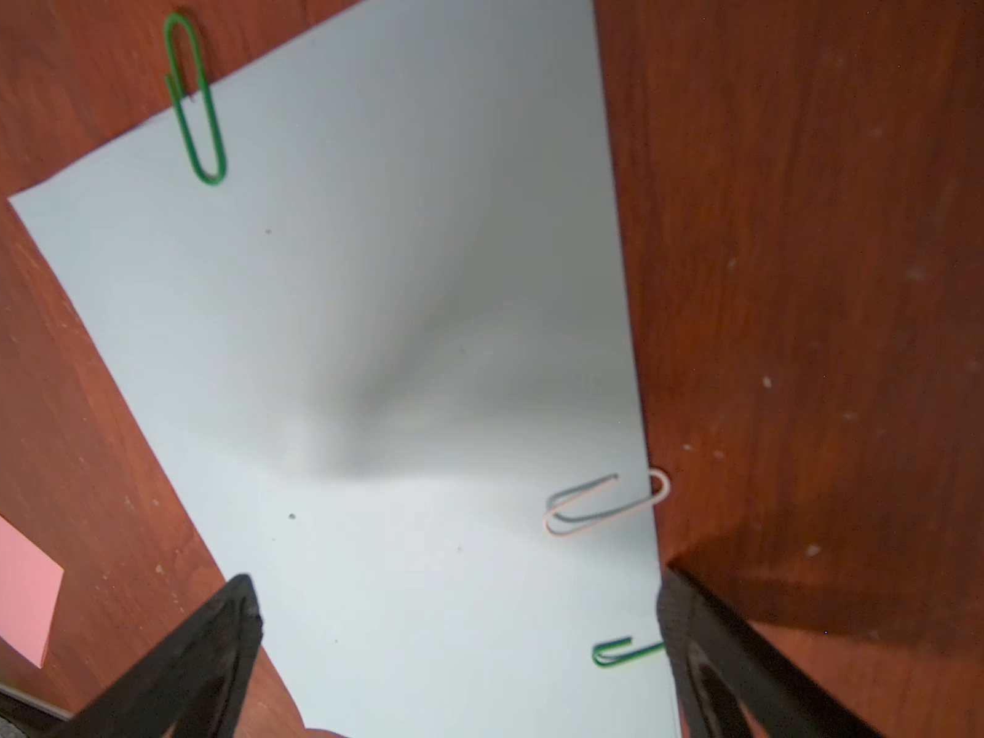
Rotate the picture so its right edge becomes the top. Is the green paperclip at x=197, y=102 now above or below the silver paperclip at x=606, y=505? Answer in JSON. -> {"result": "below"}
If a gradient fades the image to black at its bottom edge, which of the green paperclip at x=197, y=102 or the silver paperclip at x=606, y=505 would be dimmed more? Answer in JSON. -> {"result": "the silver paperclip"}
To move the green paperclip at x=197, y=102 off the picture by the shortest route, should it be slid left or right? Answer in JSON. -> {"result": "left"}
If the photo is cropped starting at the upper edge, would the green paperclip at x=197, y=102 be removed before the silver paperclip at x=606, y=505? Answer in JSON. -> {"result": "yes"}
